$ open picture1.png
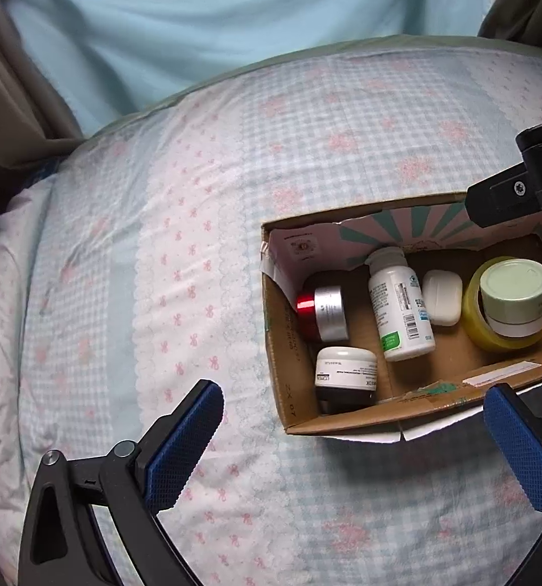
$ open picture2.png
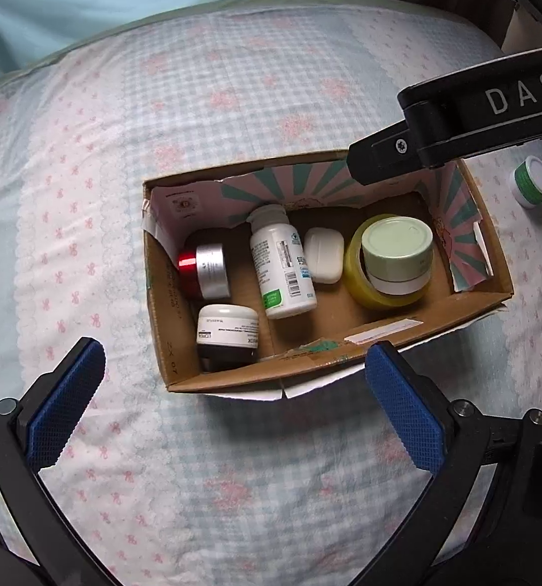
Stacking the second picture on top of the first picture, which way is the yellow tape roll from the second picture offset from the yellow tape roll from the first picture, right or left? left
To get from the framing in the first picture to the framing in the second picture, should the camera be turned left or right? right
